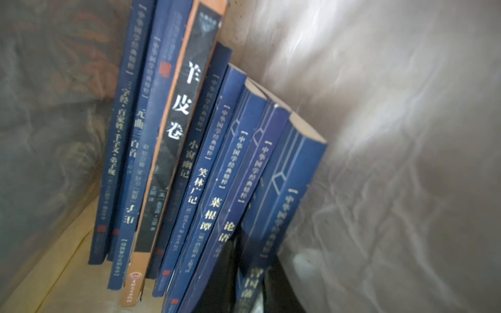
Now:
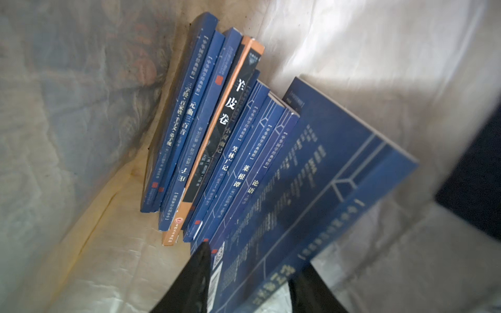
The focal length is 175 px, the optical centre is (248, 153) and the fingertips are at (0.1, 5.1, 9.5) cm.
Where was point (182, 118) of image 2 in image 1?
[127, 134]
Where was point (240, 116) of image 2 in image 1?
[209, 122]
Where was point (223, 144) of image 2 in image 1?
[189, 165]
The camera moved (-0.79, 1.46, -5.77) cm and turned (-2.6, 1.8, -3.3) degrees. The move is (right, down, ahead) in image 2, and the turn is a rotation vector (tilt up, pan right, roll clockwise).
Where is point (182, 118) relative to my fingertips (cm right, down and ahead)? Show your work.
Same point in image 1: (127, 134)
Lens distortion: small
With the camera's turn undone = (127, 134) rotated by (2.6, -1.8, 3.3) degrees = (119, 118)
Shift in x = 119 - 182 = -63 px
Pixels from centre = 119 - 248 = -129 px
Depth = (focal length × move right - pixels from centre × move ahead) / shift = (175 × (-0.79) - (-129) × (-5.77)) / (-63) = (-138.25 - 744.33) / (-63) = -882.58 / (-63) = 14.0 cm
Right of the camera ≈ -5.3 cm
Down from the camera ≈ -2.6 cm
From the fingertips = (right, down, depth) - fingertips = (-5.3, -2.6, 14.0) - (0.1, 5.1, 9.5) = (-5.4, -7.7, 4.5) cm
If I closed now, would that point be between the fingertips? no
